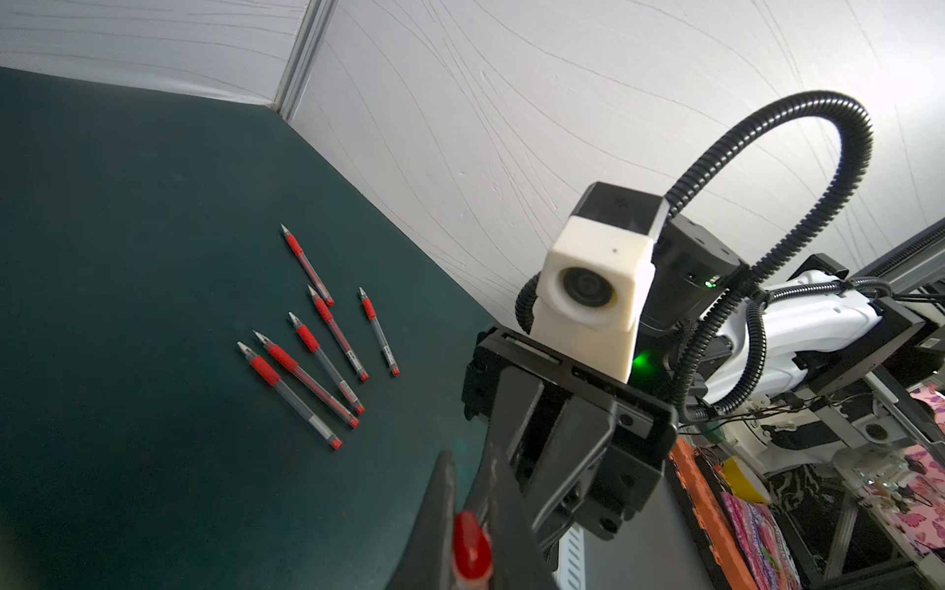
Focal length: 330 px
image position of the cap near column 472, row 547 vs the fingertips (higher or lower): lower
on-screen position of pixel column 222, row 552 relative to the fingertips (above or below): below
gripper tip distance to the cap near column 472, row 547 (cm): 2.3
